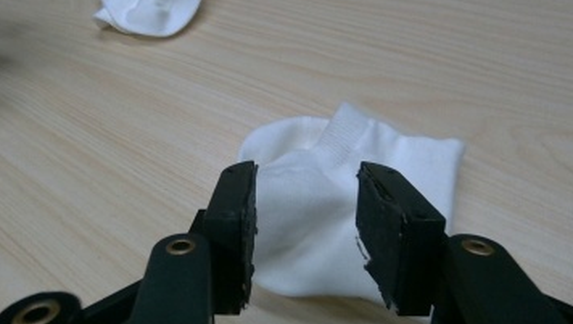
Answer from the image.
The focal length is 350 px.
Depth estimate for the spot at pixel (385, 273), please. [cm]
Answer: 8.1 cm from the camera.
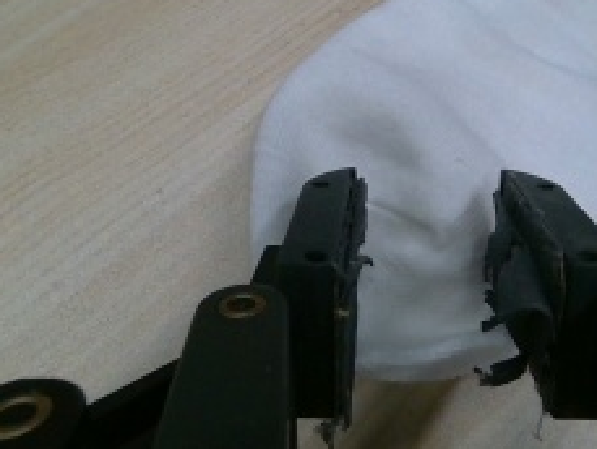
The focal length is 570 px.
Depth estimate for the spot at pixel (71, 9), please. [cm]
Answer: 14.4 cm from the camera.
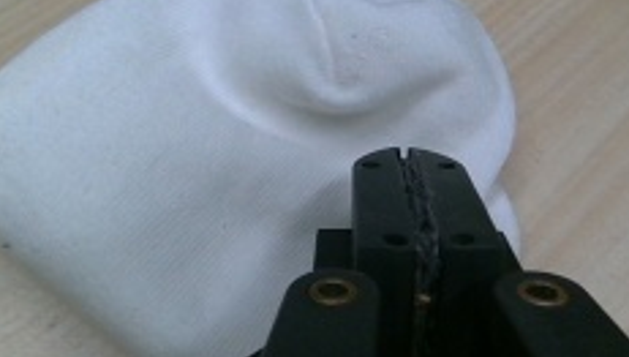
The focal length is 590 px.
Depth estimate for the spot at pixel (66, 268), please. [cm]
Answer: 10.6 cm from the camera.
